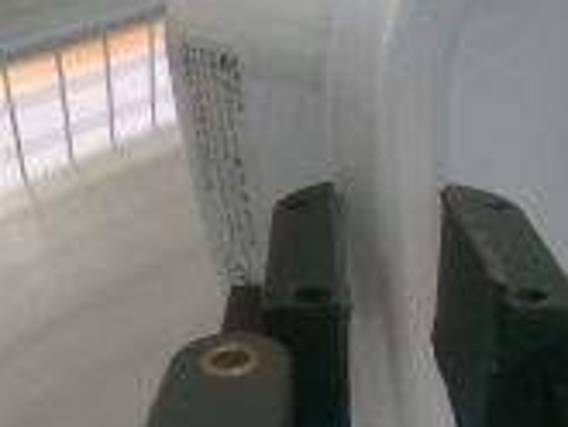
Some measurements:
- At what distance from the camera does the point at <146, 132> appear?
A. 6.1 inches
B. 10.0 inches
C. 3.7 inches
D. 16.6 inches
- D
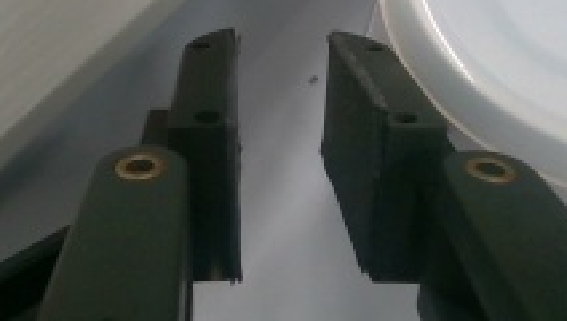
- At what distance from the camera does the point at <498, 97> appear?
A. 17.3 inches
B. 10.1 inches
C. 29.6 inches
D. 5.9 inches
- D
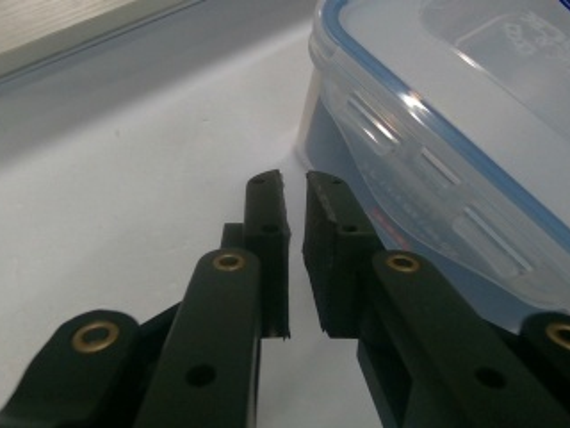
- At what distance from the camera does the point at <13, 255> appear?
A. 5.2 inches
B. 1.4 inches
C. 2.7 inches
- A
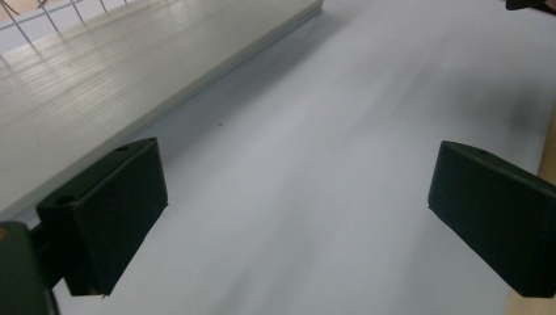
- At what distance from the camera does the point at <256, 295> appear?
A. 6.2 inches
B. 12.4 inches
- A
